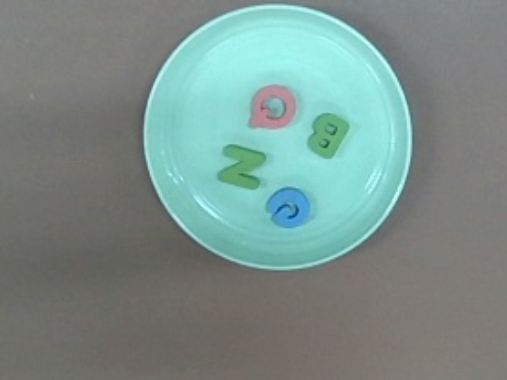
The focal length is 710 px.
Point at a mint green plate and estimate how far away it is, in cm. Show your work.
Pixel: (278, 119)
Endpoints: (183, 42), (372, 231)
Apparent size = √((372 − 183)² + (231 − 42)²) = 267 px
True size ≈ 19.7 cm
Distance from the camera = focal length × true size / apparent size = 710 × 19.7 / 267 = 52.4 cm
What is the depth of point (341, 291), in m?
0.583
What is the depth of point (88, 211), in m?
0.567
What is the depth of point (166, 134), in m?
0.535
